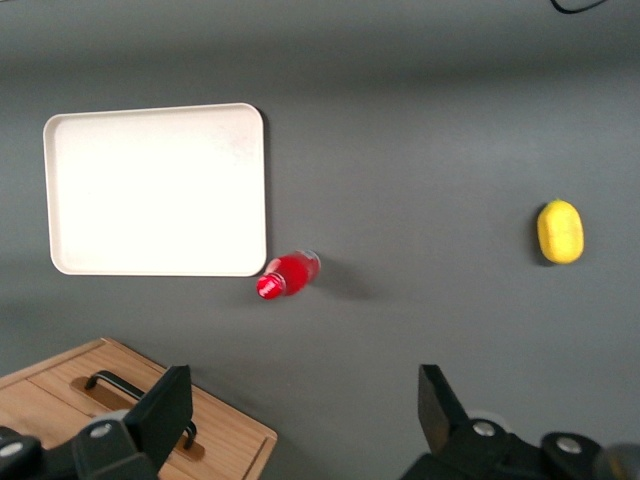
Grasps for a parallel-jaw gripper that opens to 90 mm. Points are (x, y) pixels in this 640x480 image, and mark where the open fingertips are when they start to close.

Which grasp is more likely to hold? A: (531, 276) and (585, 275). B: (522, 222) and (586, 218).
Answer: B

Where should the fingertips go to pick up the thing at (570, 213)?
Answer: [[522, 231], [587, 223]]

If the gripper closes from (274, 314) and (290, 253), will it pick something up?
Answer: Yes

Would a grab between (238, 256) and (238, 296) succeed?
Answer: No

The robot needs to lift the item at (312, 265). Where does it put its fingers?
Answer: [[276, 253], [277, 310]]

